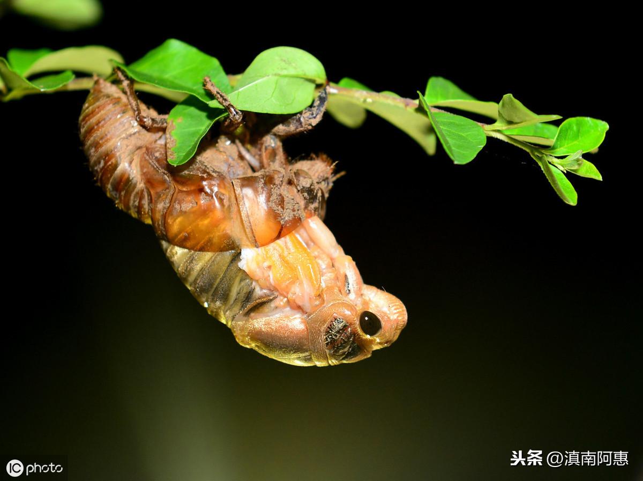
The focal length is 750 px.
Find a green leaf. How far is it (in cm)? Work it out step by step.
Position in the image: (178, 69)
Edges: (115, 61), (227, 77)
Size in pixels = √((227 - 115)² + (77 - 61)²) = 113 px
True size ≈ 1.4 cm
Depth = focal length · true size / size in pixels = 750 · 1.4 / 113 = 9.3 cm
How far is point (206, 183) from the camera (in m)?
0.093
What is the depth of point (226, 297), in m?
0.098
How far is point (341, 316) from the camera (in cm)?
9.4
